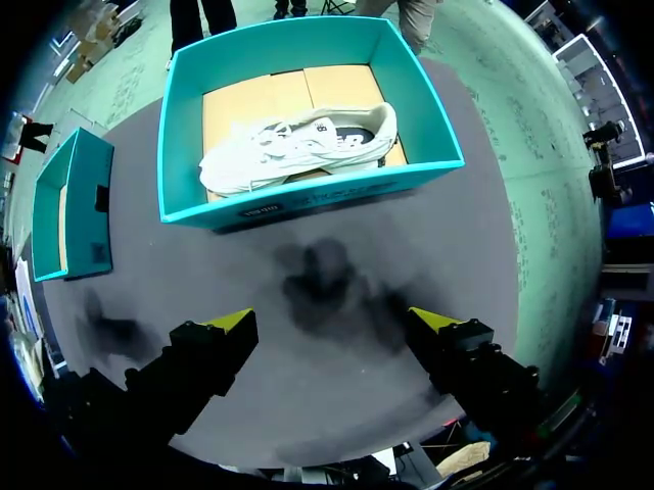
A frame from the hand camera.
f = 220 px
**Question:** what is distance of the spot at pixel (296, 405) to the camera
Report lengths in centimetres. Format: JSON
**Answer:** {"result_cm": 32.2}

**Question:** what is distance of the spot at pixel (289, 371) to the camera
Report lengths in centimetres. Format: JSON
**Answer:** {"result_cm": 32.5}

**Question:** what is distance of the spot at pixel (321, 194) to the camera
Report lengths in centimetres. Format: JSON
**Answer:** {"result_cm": 25.5}

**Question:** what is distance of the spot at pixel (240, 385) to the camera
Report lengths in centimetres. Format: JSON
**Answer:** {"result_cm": 31.2}

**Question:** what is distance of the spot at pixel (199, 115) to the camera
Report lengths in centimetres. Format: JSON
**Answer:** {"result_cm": 29.9}

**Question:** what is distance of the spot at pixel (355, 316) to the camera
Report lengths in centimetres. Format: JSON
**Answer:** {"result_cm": 34.3}

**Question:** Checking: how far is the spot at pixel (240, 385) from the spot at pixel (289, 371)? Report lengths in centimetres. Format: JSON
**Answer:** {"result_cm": 10.9}

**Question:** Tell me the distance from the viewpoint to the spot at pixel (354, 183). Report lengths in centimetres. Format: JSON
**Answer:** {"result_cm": 23.0}

